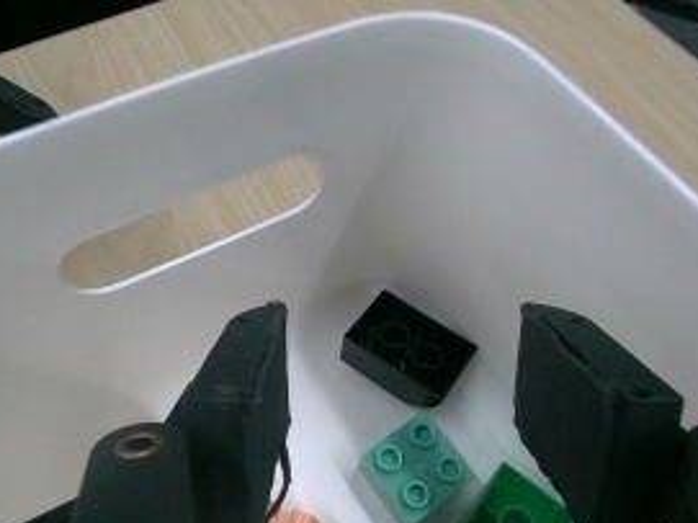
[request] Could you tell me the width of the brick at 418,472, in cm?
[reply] 3.3
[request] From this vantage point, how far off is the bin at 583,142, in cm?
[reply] 13.2
